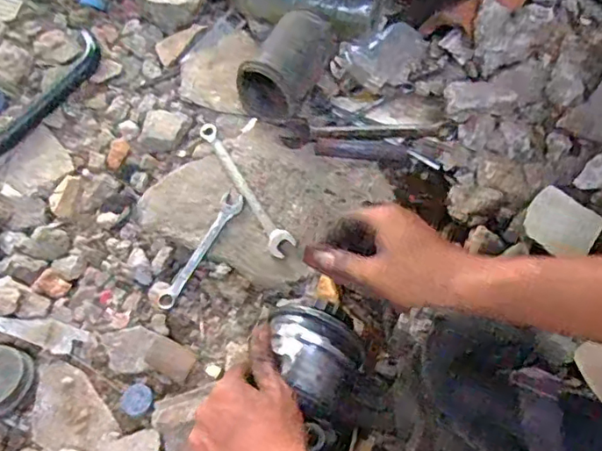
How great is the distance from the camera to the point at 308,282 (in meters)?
0.59

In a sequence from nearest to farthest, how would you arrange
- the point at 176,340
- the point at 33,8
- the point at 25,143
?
the point at 176,340 → the point at 25,143 → the point at 33,8

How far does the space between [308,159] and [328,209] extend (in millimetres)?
64

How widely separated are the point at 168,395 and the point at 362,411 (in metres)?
0.19

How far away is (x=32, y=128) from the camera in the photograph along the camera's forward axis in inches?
27.45

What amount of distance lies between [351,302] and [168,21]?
43.3 centimetres

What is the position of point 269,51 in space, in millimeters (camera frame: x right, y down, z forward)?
(-33, -187, 613)

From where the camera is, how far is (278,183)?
2.050 feet

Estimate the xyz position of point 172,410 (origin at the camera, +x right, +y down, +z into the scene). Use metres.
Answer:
(-0.120, 0.173, 0.534)

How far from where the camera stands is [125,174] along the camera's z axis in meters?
0.67

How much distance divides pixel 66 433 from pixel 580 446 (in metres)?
0.46

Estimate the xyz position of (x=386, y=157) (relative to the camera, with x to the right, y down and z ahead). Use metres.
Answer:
(0.095, -0.076, 0.636)

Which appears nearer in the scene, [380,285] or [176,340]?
[380,285]

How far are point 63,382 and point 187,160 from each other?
0.28 meters

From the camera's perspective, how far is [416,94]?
2.246 ft

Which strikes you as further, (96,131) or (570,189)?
(96,131)

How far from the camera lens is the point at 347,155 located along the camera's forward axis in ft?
2.08

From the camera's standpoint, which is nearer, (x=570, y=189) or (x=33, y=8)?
(x=570, y=189)

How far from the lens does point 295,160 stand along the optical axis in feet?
2.08

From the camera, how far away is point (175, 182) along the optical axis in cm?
64.3

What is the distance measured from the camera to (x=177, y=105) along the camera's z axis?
2.299 ft

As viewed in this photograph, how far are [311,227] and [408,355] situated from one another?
165 millimetres

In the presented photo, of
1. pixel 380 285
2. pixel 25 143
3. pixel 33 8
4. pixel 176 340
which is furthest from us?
pixel 33 8
